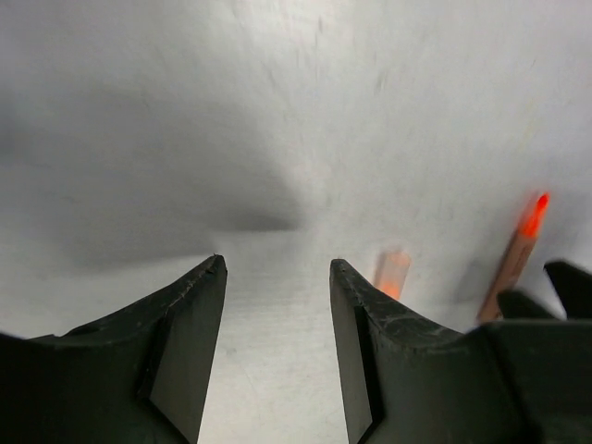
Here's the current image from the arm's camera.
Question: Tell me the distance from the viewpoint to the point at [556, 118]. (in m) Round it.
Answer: 0.18 meters, roughly.

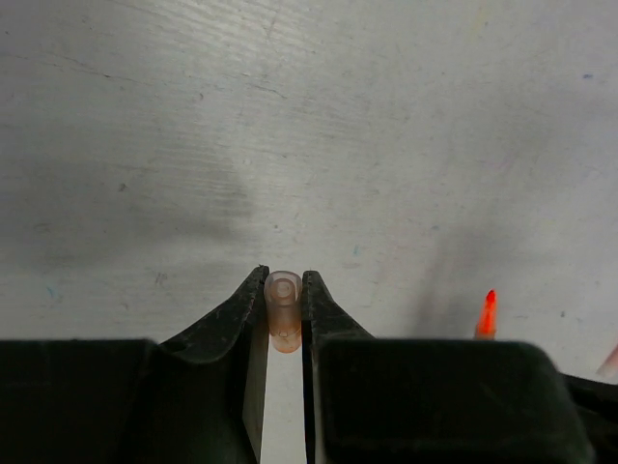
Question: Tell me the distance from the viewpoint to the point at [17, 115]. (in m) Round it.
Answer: 0.12 meters, roughly.

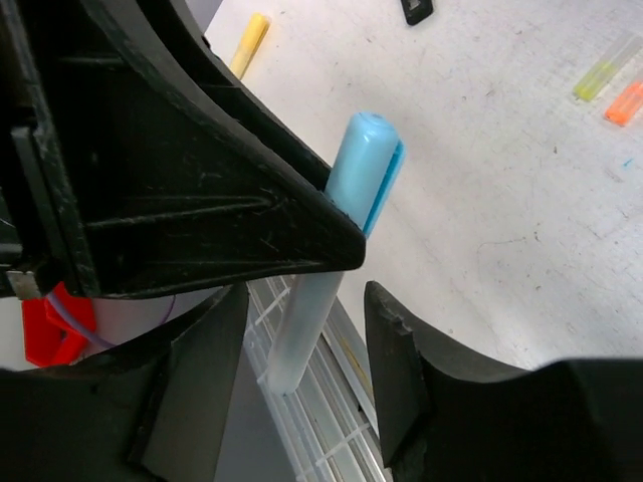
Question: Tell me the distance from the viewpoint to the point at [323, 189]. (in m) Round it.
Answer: 0.14 meters, roughly.

